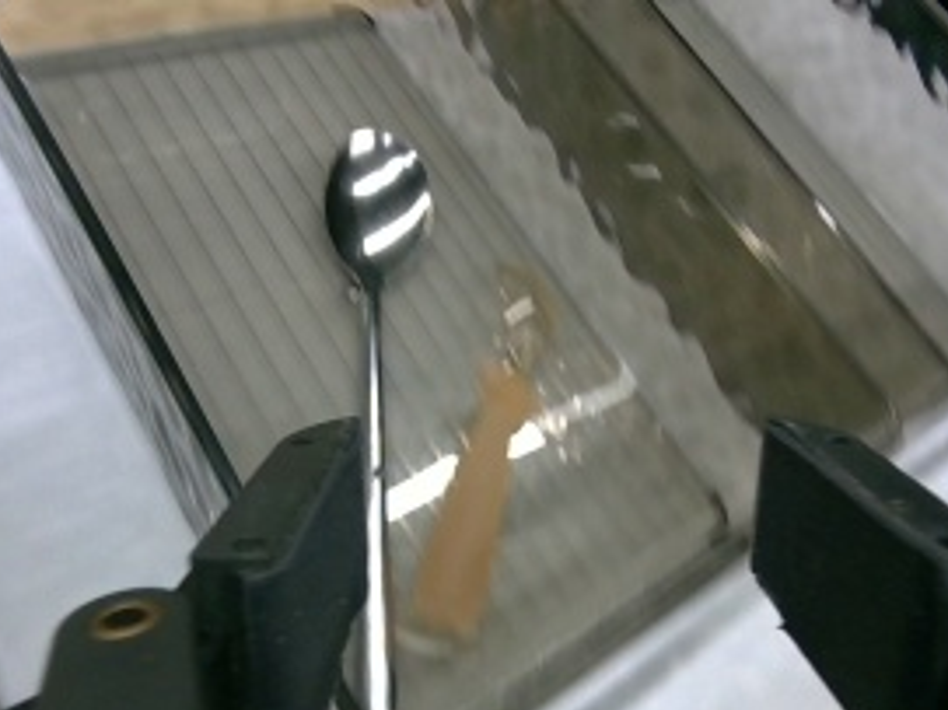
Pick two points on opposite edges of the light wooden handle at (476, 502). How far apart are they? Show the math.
True span ≈ 2.0 cm
Edge pixels: (441, 494), (506, 510)
Span in the image = √((506 − 441)² + (510 − 494)²) = 67 px
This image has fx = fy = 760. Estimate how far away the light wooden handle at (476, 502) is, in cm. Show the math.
Depth = focal length × true span ÷ span in the image = 760 × 2.0 ÷ 67 = 22.7 cm
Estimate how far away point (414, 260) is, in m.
0.26
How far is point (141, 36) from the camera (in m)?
0.27
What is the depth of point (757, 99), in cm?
37.7
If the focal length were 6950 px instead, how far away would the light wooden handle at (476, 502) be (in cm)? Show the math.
Depth = focal length × true span ÷ span in the image = 6950 × 2.0 ÷ 67 = 207.5 cm
